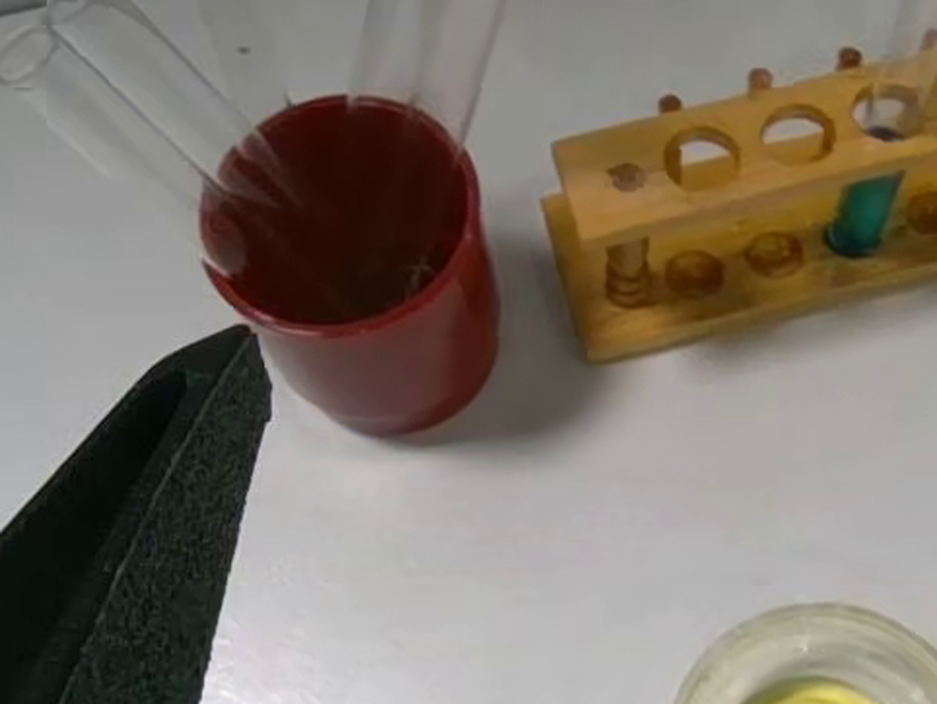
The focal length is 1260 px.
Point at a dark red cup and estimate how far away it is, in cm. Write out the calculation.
Pixel: (345, 242)
Endpoints: (319, 97), (378, 434)
Size in pixels = sqrt((378 - 319)^2 + (434 - 97)^2) = 342 px
True size ≈ 11.0 cm
Depth = focal length * true size / size in pixels = 1260 * 11.0 / 342 = 40.5 cm
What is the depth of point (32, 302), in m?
0.46
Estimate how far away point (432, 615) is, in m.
0.41
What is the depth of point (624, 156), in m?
0.37
